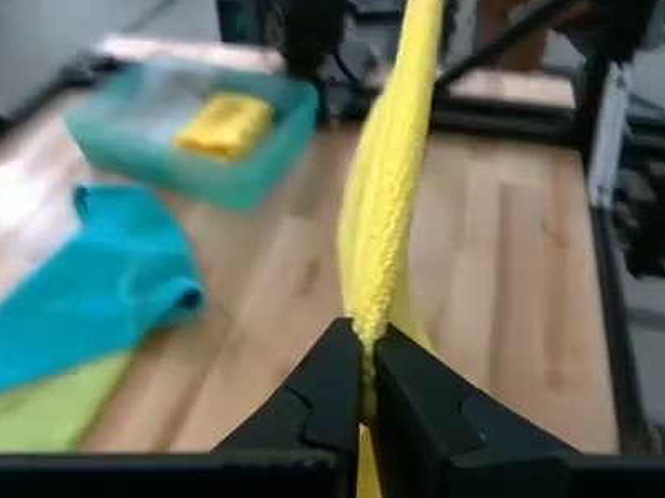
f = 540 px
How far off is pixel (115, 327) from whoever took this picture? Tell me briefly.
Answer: Depth: 0.459m.
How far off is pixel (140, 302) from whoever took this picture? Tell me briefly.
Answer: Depth: 0.466m.
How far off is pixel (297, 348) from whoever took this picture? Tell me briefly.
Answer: Depth: 0.454m.
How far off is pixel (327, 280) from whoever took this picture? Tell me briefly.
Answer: Depth: 0.511m.
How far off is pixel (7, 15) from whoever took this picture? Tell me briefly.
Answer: Depth: 3.135m.
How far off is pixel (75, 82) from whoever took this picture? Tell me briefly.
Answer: Depth: 0.777m.
